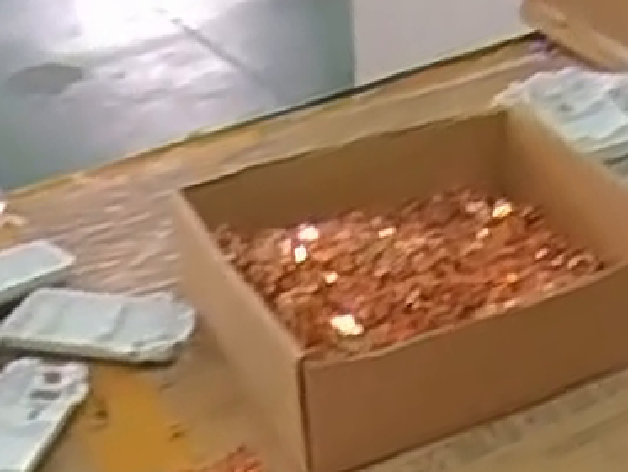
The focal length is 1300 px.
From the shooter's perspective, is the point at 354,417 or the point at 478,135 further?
the point at 478,135

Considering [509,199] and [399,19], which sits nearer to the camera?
[509,199]

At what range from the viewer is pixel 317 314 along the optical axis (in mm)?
617

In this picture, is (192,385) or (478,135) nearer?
(192,385)

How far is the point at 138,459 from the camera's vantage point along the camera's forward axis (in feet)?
1.98

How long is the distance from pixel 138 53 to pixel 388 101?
62.57 inches

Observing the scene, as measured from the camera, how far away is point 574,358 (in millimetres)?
620

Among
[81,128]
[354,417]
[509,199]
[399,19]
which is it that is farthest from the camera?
[81,128]

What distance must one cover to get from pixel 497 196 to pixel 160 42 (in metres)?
1.78

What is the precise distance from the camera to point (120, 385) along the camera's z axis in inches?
25.25

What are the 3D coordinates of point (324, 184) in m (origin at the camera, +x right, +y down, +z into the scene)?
(0.006, -0.028, 0.712)

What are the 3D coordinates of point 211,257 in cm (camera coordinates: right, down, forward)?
(-4.9, 1.0, 63.4)

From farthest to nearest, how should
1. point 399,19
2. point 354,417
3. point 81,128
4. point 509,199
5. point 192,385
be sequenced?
point 81,128 → point 399,19 → point 509,199 → point 192,385 → point 354,417

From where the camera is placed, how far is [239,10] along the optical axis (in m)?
2.53

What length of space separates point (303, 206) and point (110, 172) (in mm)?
190

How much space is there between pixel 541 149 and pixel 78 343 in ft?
0.87

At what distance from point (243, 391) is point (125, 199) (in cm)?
20.7

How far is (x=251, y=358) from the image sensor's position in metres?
0.61

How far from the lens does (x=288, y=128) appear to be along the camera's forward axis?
881mm

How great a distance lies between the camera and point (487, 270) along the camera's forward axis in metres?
0.66

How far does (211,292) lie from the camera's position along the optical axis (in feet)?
2.07

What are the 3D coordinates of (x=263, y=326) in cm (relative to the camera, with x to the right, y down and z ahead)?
(-2.3, 4.1, 58.9)

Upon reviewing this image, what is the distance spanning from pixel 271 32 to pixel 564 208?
71.39 inches
